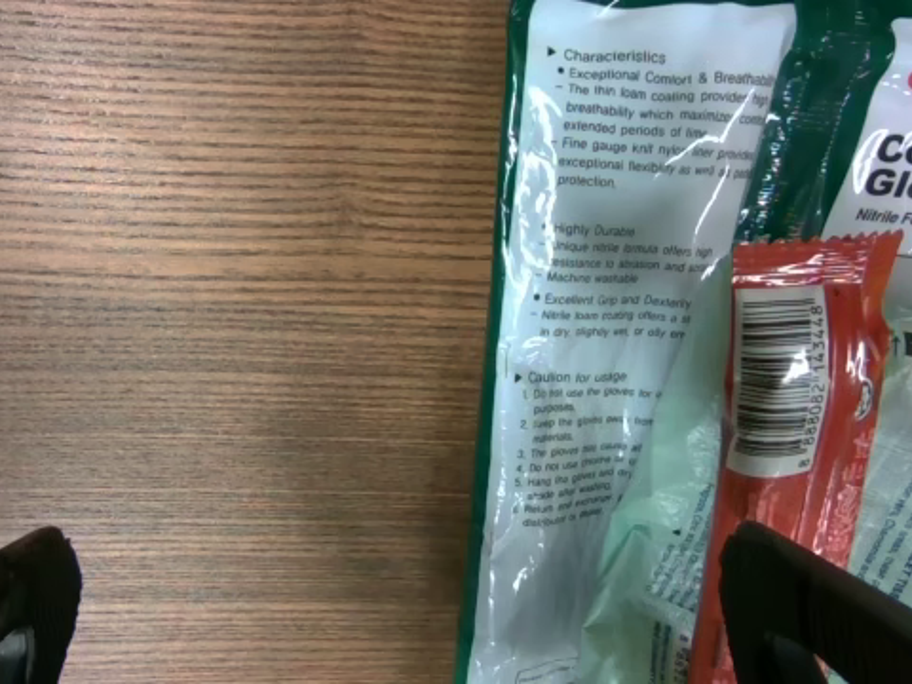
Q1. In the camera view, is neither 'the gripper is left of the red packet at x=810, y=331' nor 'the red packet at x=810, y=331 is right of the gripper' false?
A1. yes

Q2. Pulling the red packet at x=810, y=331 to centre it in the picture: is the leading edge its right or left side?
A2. left

